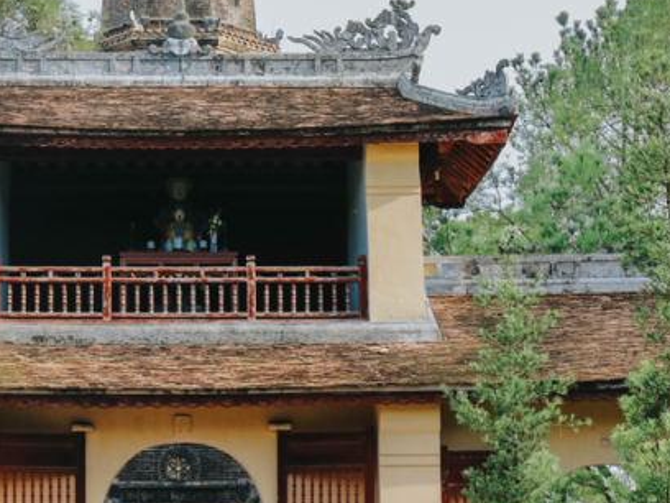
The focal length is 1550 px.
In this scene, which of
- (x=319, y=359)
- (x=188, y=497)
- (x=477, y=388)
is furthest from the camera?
(x=188, y=497)

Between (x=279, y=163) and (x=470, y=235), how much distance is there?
26.0 ft

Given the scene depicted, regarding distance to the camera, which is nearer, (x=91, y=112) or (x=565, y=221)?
(x=91, y=112)

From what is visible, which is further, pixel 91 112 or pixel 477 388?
pixel 91 112

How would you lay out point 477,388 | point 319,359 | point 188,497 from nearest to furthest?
point 477,388, point 319,359, point 188,497

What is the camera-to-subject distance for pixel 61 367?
13.0m

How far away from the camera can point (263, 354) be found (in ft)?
44.4

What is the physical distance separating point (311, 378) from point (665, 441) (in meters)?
5.14

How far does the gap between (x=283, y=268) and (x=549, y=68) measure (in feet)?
41.2

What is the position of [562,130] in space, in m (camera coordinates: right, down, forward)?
(3.53, -1.88, 24.56)

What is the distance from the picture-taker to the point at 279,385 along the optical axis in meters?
12.8

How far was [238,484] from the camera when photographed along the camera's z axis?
21.5 metres

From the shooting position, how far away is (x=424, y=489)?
13097mm

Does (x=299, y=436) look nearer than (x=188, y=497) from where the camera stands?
Yes

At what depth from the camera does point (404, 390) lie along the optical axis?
12768 millimetres

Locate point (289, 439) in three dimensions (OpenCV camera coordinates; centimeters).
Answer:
(-40, 167, 1374)

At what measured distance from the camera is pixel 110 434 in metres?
13.5

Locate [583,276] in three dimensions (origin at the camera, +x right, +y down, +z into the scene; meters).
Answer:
(2.37, 0.24, 15.05)

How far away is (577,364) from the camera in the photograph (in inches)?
524

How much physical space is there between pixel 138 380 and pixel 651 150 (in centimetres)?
543

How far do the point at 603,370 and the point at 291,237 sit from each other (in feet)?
13.9

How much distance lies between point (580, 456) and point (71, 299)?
5.36m

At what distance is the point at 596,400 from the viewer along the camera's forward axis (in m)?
13.4
